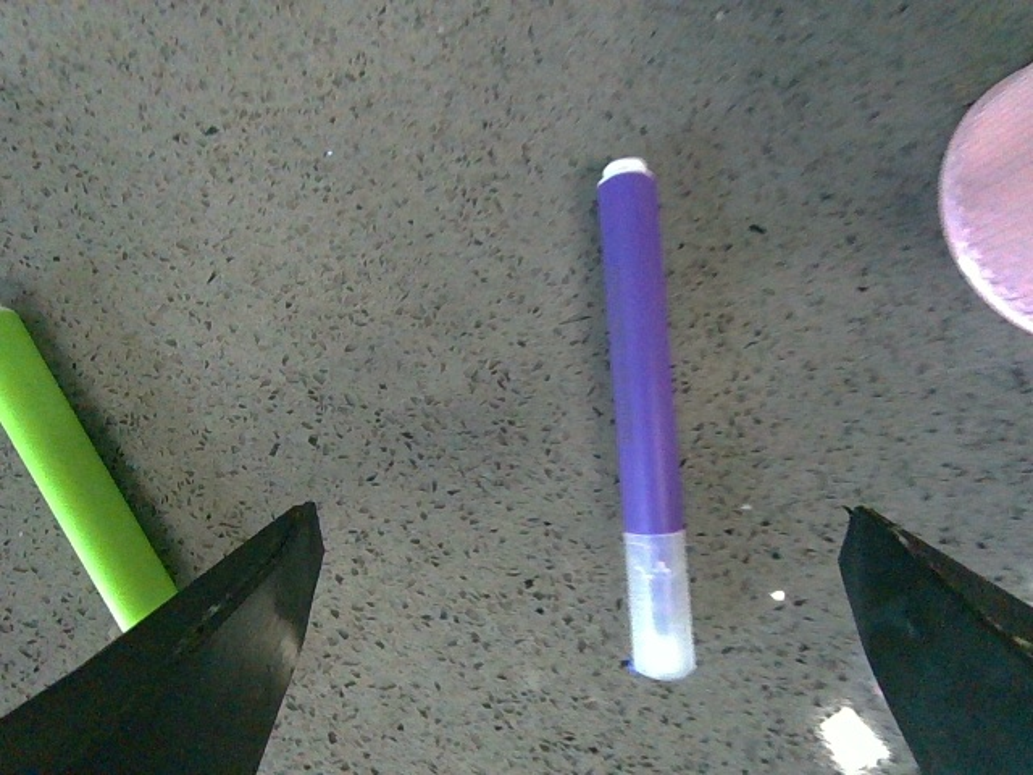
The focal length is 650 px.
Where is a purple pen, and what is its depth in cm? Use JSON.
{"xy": [630, 210], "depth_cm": 16.5}
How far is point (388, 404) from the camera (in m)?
0.175
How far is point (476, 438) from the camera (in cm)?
17.3
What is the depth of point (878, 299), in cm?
17.1
